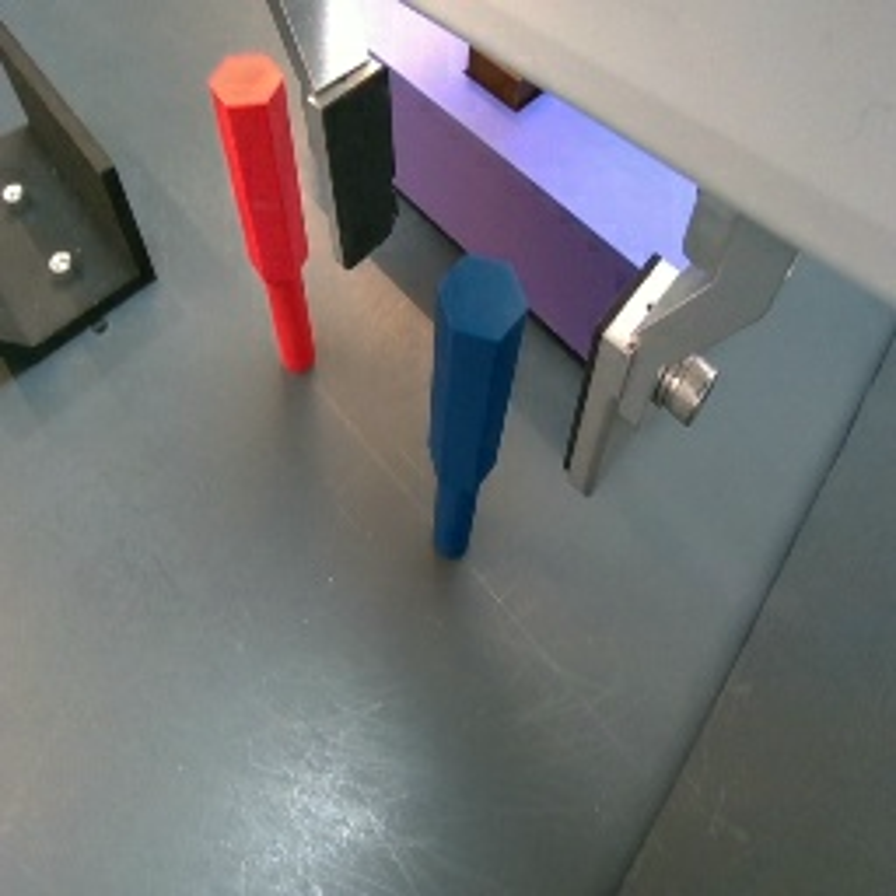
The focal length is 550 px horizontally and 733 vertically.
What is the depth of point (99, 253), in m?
0.262
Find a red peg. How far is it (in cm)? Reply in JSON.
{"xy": [250, 96], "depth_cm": 16.3}
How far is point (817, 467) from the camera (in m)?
0.241
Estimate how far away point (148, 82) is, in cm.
33.2
